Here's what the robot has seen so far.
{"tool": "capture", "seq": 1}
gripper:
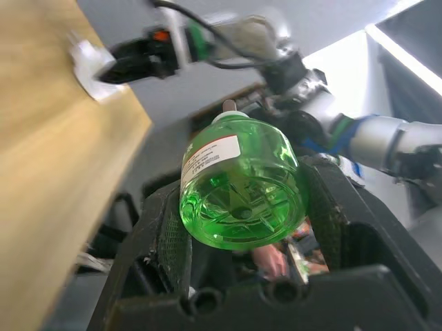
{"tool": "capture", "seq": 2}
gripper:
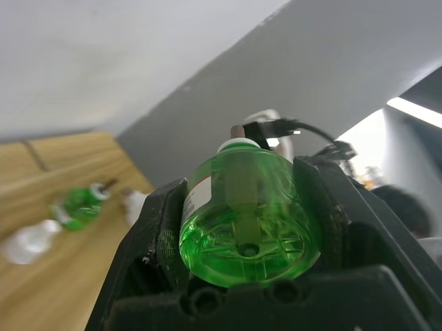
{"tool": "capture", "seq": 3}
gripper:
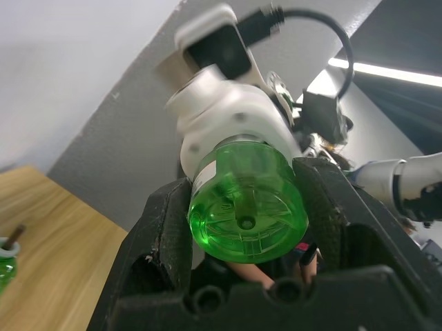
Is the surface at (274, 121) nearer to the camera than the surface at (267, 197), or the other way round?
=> surface at (267, 197)
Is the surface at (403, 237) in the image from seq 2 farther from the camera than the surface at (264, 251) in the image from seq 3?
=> Nope.
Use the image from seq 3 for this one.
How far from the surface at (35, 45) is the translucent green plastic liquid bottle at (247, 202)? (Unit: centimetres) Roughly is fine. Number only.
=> 31
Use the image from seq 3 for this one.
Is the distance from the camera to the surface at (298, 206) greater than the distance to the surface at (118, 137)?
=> Nope.
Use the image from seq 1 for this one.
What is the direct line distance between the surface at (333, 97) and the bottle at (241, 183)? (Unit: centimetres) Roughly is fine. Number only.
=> 35
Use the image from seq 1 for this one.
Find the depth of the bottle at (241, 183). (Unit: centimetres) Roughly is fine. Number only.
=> 8
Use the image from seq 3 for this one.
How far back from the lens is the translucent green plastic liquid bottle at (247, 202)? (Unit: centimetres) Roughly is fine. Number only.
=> 10
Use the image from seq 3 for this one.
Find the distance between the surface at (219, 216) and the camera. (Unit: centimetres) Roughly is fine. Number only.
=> 10
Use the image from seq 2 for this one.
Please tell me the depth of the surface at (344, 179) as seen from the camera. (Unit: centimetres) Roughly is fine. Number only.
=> 8
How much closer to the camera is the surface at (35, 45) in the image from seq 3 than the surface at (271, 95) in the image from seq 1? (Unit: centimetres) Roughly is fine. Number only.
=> 11
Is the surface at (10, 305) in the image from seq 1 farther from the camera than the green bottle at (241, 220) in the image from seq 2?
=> Yep.
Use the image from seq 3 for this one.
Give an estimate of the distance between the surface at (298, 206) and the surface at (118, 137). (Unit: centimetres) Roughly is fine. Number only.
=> 64
